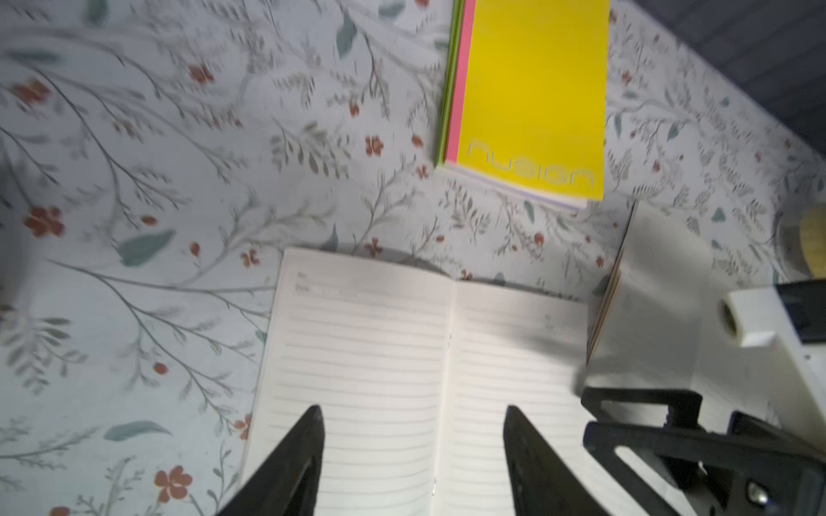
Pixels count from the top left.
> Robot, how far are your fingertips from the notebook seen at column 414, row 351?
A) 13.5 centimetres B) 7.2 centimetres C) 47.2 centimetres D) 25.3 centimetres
A)
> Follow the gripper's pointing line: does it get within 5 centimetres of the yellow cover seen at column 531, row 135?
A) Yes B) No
B)
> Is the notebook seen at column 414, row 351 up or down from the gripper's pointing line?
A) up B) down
B)
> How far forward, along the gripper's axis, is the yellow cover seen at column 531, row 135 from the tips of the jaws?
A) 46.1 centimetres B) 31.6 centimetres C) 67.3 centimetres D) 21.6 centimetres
D)
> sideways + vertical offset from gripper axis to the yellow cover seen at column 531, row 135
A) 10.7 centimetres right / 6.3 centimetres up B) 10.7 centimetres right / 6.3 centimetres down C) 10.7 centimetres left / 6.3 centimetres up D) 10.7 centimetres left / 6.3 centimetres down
A)
